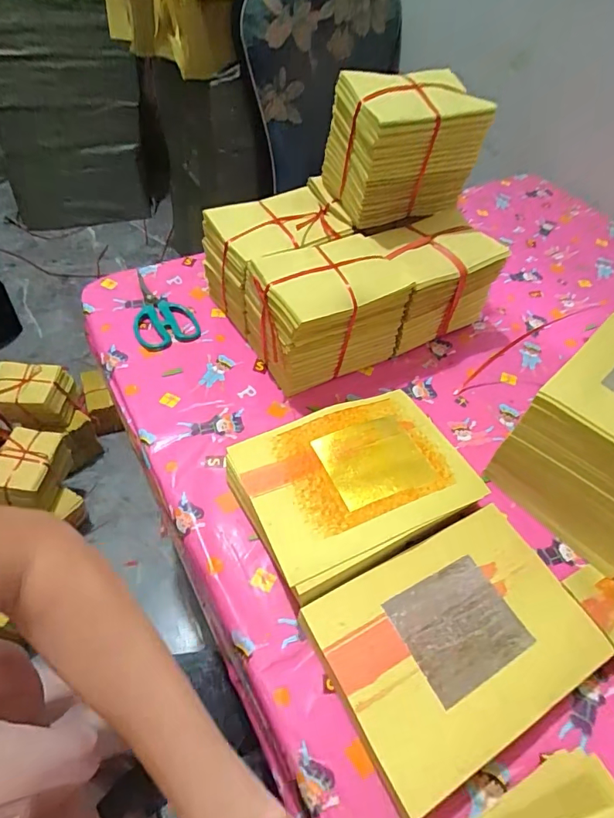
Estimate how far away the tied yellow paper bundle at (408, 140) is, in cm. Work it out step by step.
Edge pixels: (324, 150), (479, 150)
Actual span ≈ 20.1 cm
Span in pixels = 479 − 324 = 155 px
Focal length ≈ 470 px
Depth = focal length × actual span / span in pixels = 470 × 20.1 / 155 = 60.9 cm
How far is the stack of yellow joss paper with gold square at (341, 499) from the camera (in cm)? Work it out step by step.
Edge pixels: (256, 532), (438, 429)
Actual span ≈ 22.0 cm
Span in pixels = √((438 − 256)² + (532 − 429)²) = 209 px
Depth = focal length × actual span / span in pixels = 470 × 22.0 / 209 = 49.5 cm
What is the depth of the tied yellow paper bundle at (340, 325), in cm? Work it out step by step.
Edge pixels: (247, 338), (411, 277)
Actual span ≈ 22.1 cm
Span in pixels = √((411 − 247)² + (338 − 277)²) = 175 px
Depth = focal length × actual span / span in pixels = 470 × 22.1 / 175 = 59.4 cm
